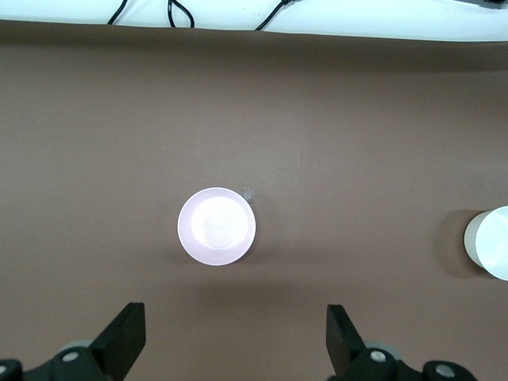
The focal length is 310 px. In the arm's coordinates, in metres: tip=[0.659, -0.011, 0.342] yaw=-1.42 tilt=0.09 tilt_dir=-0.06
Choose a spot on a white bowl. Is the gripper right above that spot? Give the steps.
White bowl: pixel (216, 218)
Spot straight below the gripper: (247, 231)
Error right in the image ≈ -0.051 m
Error up in the image ≈ 0.021 m
Image right, in the arm's axes = (cos(yaw), sin(yaw)) = (cos(-1.42), sin(-1.42)) = (0.150, -0.989)
Image up, in the arm's axes = (-sin(yaw), cos(yaw)) = (0.989, 0.150)
Move = error right × image right + error up × image up = -0.051 × (0.150, -0.989) + 0.021 × (0.989, 0.150) = (0.013, 0.054) m
Goal = tip + move = (0.659, -0.011) + (0.013, 0.054) = (0.672, 0.043) m
Distance to move = √(0.013² + 0.054²) = 0.056 m
Lined up (within 0.02 m)? 0.056 ≥ 0.02, so no
